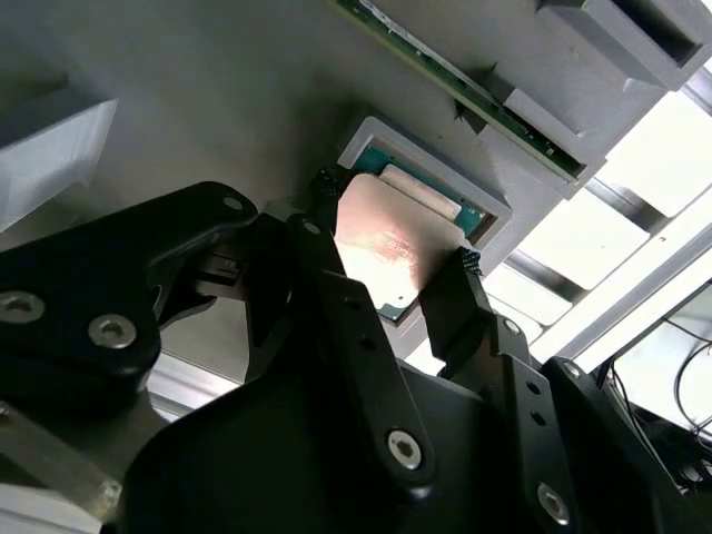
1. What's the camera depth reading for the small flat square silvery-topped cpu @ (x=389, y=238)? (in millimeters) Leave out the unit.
142
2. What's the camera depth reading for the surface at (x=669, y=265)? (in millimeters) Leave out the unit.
175
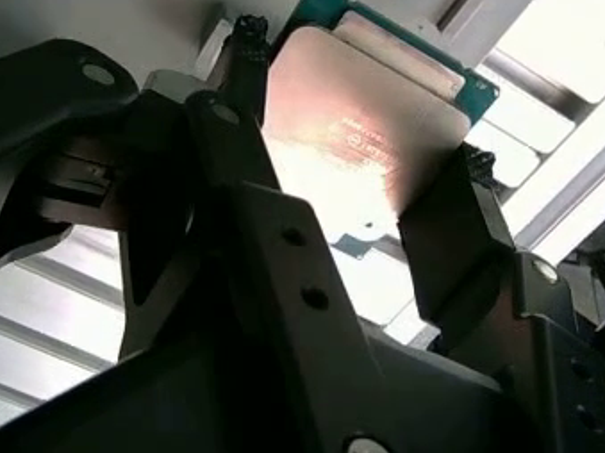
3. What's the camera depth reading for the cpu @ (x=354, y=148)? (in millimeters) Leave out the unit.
144
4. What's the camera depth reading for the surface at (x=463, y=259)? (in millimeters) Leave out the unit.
134
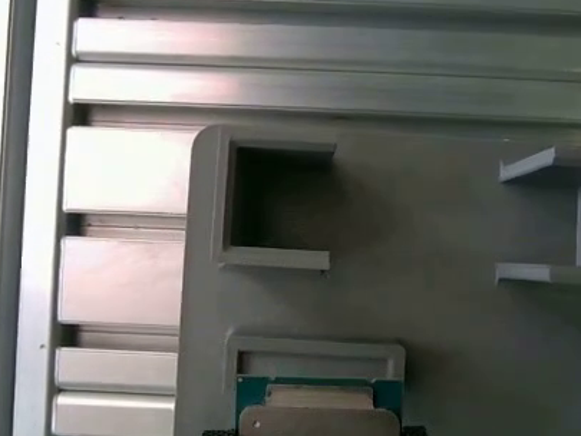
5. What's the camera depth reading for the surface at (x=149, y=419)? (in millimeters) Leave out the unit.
200
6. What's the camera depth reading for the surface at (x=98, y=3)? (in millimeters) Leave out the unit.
211
